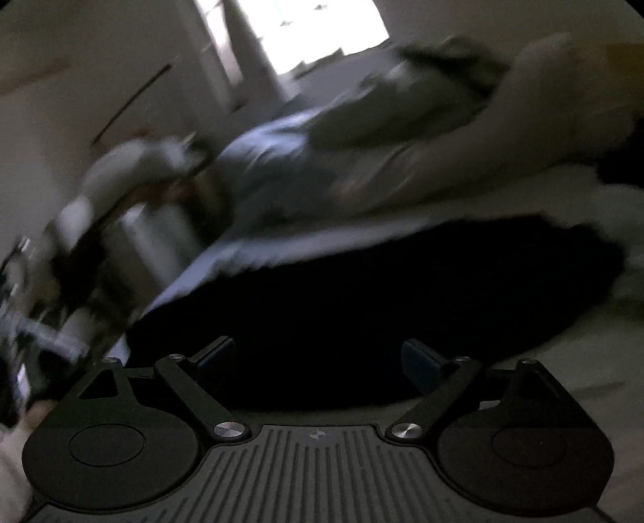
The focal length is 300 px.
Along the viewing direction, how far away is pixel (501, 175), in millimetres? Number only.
646

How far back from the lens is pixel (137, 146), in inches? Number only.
46.5

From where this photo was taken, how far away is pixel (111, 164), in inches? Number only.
44.0

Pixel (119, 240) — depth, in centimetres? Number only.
113.7

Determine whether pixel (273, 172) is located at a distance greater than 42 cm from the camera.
yep

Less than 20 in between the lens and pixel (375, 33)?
nope

